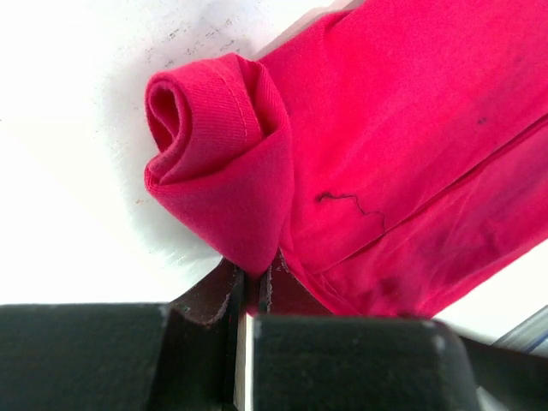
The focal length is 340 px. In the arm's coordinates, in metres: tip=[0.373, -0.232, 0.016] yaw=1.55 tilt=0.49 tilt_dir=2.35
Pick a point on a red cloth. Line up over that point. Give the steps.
Red cloth: pixel (375, 151)
Where the gripper would land: (257, 243)
Gap right in the picture ≈ 0.053 m
Gap up in the picture ≈ 0.039 m
Picture right, in the arm's axes = (cos(yaw), sin(yaw)) = (cos(1.55), sin(1.55)) = (0.021, 1.000)
Picture up, in the arm's axes = (-sin(yaw), cos(yaw)) = (-1.000, 0.021)
Move = gap right × picture right + gap up × picture up = 0.053 × (0.021, 1.000) + 0.039 × (-1.000, 0.021) = (-0.038, 0.054) m
Target = tip + move = (0.373, -0.232) + (-0.038, 0.054) = (0.335, -0.178) m
Distance to move = √((-0.038)² + 0.054²) = 0.066 m
Lined up before the move (within 0.02 m)? 0.066 ≥ 0.02, so no
